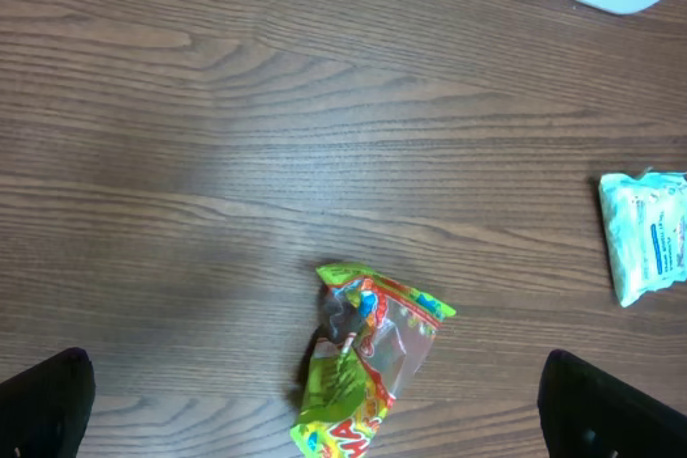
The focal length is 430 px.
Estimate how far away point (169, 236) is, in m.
0.329
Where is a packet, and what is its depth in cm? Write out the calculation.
Location: (651, 233)
Edge pixels: (641, 176), (658, 288)
Size in the image = sqrt((658 - 641)^2 + (288 - 176)^2) = 113 px
Real size: about 10.8 cm
Depth = focal length * real size / size in the image = 430 * 10.8 / 113 = 41.1 cm
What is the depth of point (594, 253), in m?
0.408
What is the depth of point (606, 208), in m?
0.393
